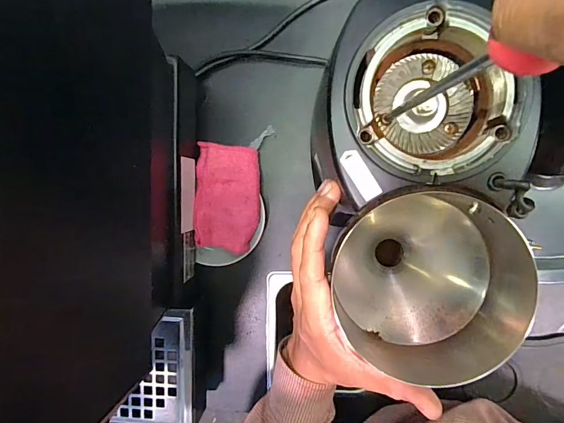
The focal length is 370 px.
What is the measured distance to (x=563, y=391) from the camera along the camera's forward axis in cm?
49.1

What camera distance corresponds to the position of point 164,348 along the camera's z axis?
44.2cm

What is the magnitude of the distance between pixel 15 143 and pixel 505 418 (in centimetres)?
50.9

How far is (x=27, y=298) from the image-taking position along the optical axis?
0.595ft

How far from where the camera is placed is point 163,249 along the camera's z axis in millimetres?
395

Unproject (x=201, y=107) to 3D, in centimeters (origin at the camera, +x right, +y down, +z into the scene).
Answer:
(-10.7, -13.9, 49.7)

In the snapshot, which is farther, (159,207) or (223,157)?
(223,157)

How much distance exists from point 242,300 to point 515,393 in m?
0.386

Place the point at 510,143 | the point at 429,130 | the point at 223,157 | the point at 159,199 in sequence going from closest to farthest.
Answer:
the point at 510,143 → the point at 429,130 → the point at 159,199 → the point at 223,157

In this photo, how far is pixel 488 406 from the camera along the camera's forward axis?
41.9cm

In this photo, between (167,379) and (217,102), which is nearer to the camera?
(167,379)

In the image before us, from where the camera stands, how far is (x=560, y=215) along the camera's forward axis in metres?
0.484

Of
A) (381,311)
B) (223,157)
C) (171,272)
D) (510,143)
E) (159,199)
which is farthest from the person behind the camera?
(223,157)

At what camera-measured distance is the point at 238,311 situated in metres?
0.535

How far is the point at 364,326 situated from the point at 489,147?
0.528 feet

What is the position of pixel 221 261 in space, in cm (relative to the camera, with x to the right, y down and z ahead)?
(-8.1, 6.7, 50.2)

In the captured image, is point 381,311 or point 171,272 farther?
point 171,272

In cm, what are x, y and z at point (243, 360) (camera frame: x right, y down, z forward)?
(-5.5, 21.3, 53.1)

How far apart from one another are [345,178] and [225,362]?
15.86 inches

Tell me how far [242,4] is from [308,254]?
0.415 meters

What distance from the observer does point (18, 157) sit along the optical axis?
162mm

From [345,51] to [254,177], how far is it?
279 mm

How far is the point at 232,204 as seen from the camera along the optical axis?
48.6cm
